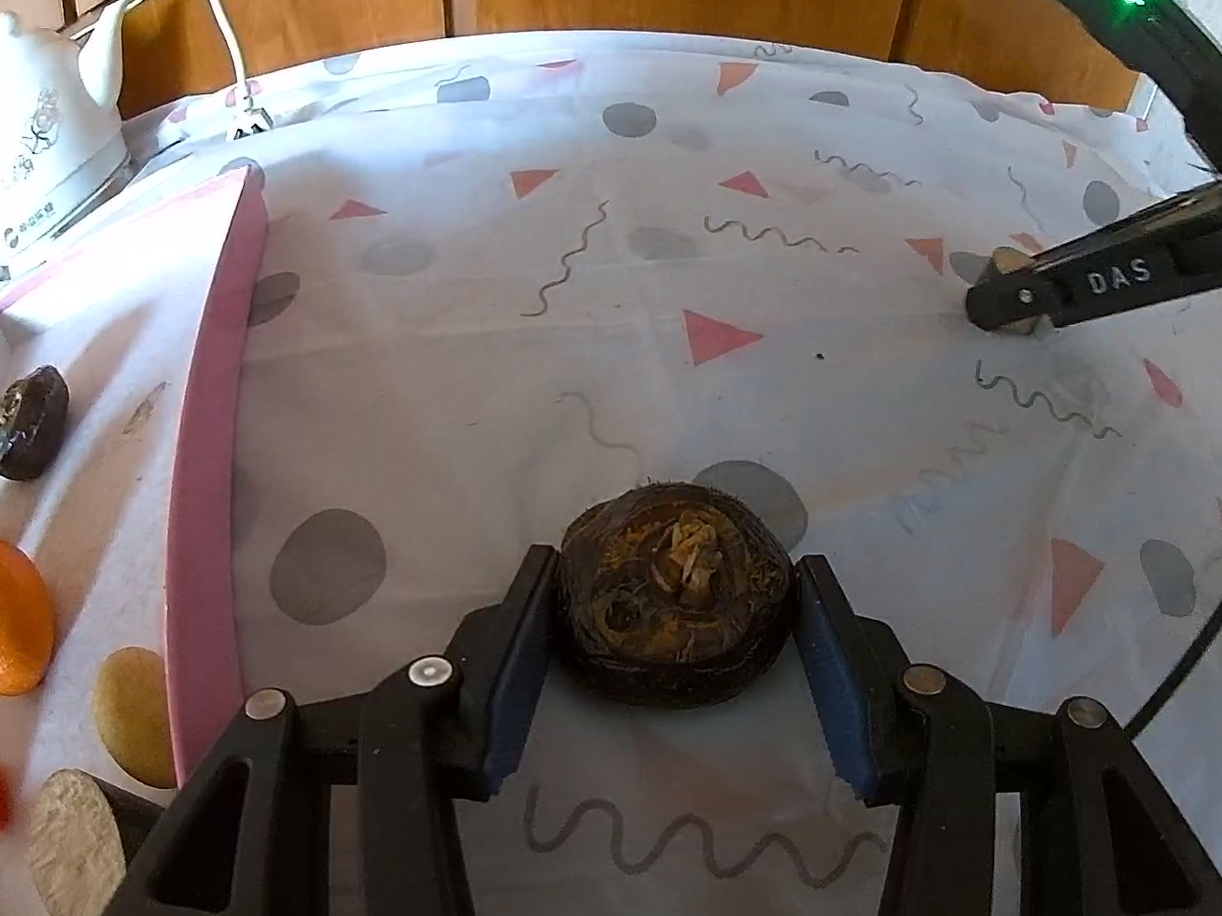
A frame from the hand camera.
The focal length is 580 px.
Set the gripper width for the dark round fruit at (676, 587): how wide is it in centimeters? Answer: about 4.5 cm
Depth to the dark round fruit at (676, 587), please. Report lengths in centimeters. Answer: about 9.8 cm
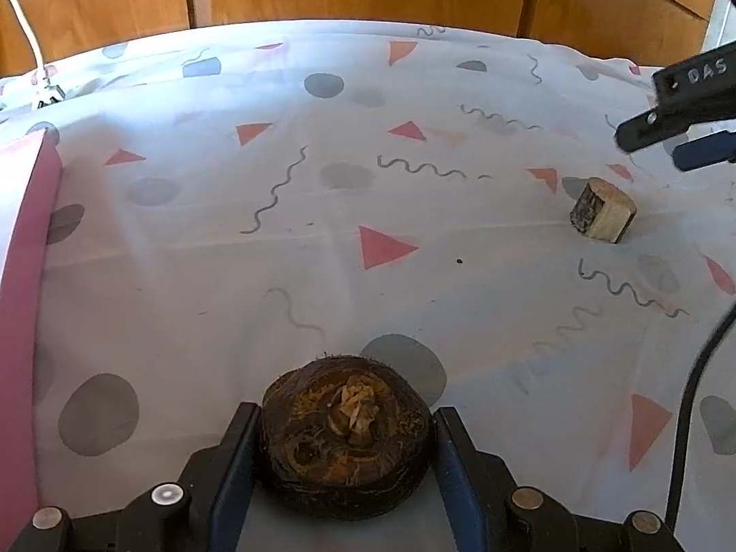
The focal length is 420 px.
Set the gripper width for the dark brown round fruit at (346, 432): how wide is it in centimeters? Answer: about 4.5 cm
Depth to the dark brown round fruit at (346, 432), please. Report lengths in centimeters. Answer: about 9.8 cm
